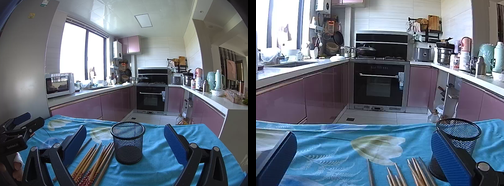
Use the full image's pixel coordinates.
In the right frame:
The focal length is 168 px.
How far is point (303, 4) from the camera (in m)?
2.274
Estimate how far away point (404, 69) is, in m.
2.445
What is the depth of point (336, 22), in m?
2.941
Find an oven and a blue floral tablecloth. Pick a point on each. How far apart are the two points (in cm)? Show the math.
Oven: pixel (379, 86), depth ≈ 257.2 cm
Blue floral tablecloth: pixel (321, 170), depth ≈ 28.4 cm
Gap in the image plane ≈ 35.3 cm
Depth gap = 257.2 - 28.4 = 228.8 cm
Total distance = sqrt(gap in the image plane^2 + depth gap^2) = sqrt(35.3^2 + 228.8^2) = 231.5 cm
